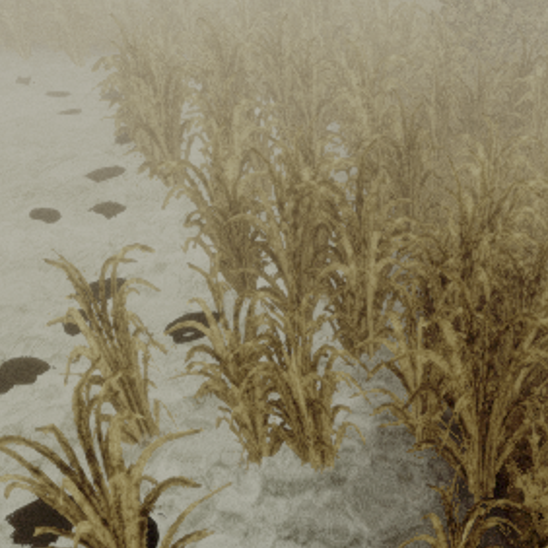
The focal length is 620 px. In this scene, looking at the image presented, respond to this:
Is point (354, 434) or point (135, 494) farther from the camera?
point (354, 434)

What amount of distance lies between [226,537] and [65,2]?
12047 mm

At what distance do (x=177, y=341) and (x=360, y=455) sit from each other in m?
2.11

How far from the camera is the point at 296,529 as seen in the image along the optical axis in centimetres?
455

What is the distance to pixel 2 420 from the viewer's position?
233 inches

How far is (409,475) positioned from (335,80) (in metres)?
5.74

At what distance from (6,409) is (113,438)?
3.11 metres

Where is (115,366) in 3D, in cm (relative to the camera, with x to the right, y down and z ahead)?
(-112, 67, 481)

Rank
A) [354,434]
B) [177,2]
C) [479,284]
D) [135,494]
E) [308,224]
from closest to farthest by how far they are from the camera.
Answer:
[135,494], [479,284], [354,434], [308,224], [177,2]

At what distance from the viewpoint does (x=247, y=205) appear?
5.95 m

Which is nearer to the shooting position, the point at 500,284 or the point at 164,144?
the point at 500,284

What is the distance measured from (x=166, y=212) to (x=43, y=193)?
1918 millimetres

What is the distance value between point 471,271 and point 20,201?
268 inches

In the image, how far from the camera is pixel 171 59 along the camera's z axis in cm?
1020

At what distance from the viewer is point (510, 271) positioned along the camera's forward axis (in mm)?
5248

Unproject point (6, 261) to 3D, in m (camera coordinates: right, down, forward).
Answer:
(-3.11, -0.17, 8.01)

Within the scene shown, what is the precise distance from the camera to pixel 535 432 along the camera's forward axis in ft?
15.2

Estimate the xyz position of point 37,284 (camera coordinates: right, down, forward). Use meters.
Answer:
(-2.61, 0.11, 7.57)

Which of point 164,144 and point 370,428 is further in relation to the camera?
point 164,144

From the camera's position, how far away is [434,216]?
7405 millimetres

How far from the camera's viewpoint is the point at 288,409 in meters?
4.46

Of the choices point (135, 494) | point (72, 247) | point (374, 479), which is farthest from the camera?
point (72, 247)

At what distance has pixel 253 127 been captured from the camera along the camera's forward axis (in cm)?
727
